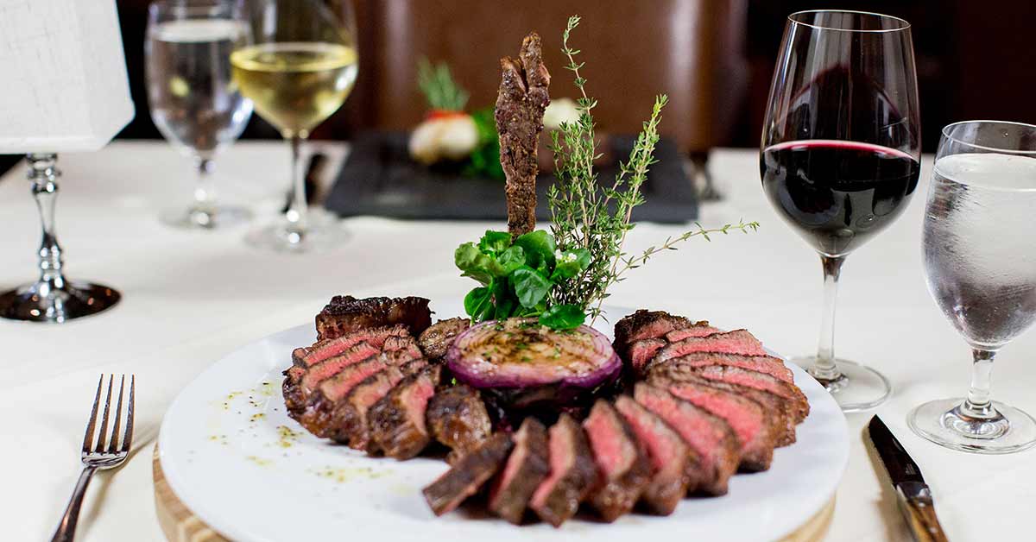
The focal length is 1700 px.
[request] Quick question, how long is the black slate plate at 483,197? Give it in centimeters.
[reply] Approx. 28.6 centimeters.
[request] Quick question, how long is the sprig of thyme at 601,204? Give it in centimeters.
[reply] Approx. 16.5 centimeters.
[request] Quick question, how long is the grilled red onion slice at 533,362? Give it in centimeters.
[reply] Approx. 8.9 centimeters.
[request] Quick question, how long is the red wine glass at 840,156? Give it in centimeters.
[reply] Approx. 22.4 centimeters.
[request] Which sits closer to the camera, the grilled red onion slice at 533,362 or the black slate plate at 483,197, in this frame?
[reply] The grilled red onion slice.
